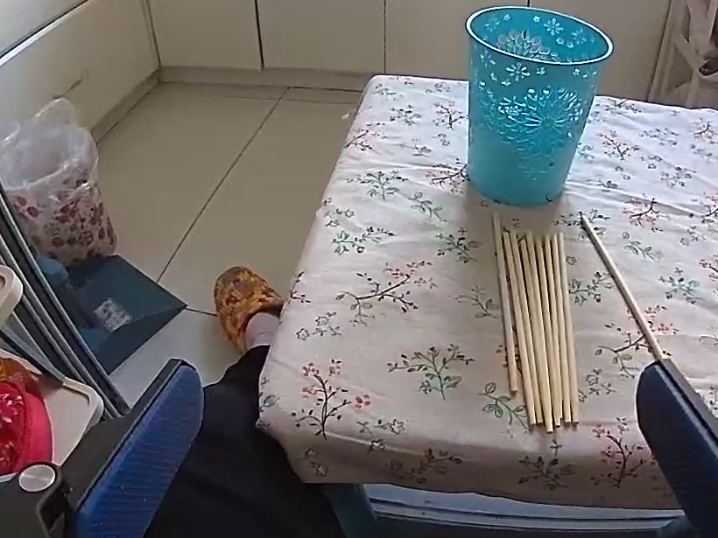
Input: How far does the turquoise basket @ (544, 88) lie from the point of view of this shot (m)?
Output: 0.421 m
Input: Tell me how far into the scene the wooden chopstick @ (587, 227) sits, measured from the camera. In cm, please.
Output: 49.0 cm
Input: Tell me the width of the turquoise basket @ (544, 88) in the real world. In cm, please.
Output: 10.7 cm
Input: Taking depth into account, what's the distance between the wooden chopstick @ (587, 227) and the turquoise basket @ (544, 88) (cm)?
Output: 14.5 cm
